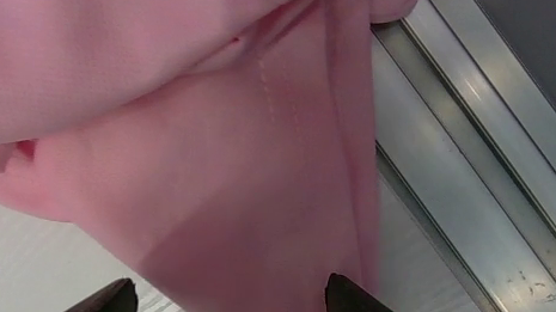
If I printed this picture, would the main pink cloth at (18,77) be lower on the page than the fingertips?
no

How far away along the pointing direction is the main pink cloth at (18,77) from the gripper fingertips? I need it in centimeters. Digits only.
1.7

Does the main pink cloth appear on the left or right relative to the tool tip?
left

